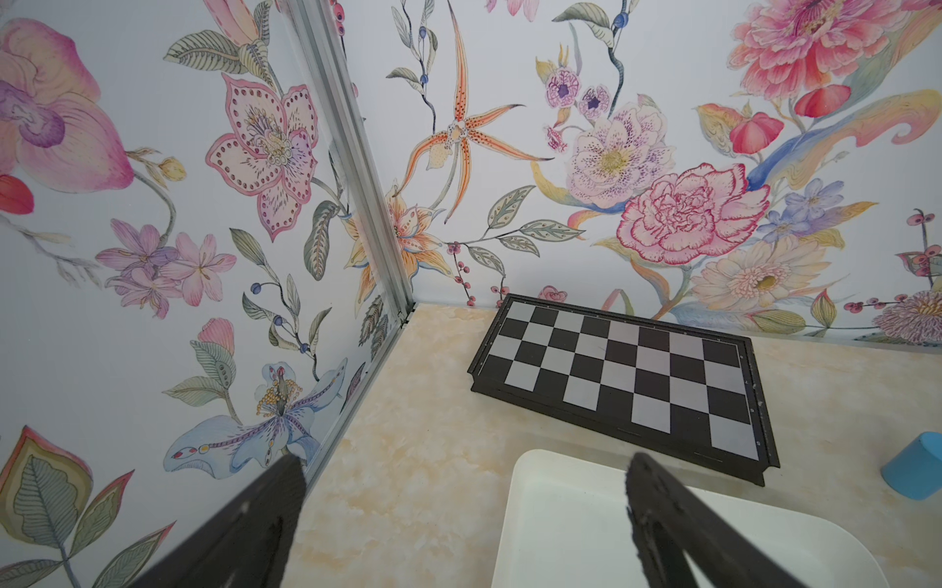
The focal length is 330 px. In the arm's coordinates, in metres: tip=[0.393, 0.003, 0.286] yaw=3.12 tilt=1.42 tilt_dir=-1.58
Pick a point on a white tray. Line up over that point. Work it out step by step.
White tray: at (567, 544)
Going straight down, the gripper lands: below the image
Error right in the image: about 0.058 m
Error up in the image: about 0.069 m
Image right, in the arm's axes = (cos(yaw), sin(yaw)) = (cos(3.12), sin(3.12)) = (-1.000, 0.022)
Image up, in the arm's axes = (-sin(yaw), cos(yaw)) = (-0.022, -1.000)
Move = error right * image right + error up * image up = 0.058 * (-1.000, 0.022) + 0.069 * (-0.022, -1.000) = (-0.060, -0.068) m
Goal = tip + move = (0.393, 0.003) + (-0.060, -0.068) = (0.333, -0.065) m
Distance to move = sqrt((-0.060)^2 + (-0.068)^2) = 0.091 m
Already lined up (within 0.02 m)? 0.091 >= 0.02, so no
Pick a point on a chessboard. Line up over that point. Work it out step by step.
Chessboard: at (655, 382)
Going straight down, the gripper lands: below the image
Error right in the image: about 0.187 m
Error up in the image: about 0.197 m
Image right, in the arm's axes = (cos(yaw), sin(yaw)) = (cos(3.12), sin(3.12)) = (-1.000, 0.022)
Image up, in the arm's axes = (-sin(yaw), cos(yaw)) = (-0.022, -1.000)
Move = error right * image right + error up * image up = 0.187 * (-1.000, 0.022) + 0.197 * (-0.022, -1.000) = (-0.191, -0.193) m
Goal = tip + move = (0.393, 0.003) + (-0.191, -0.193) = (0.202, -0.190) m
Distance to move = sqrt((-0.191)^2 + (-0.193)^2) = 0.272 m
Already lined up (within 0.02 m)? 0.272 >= 0.02, so no
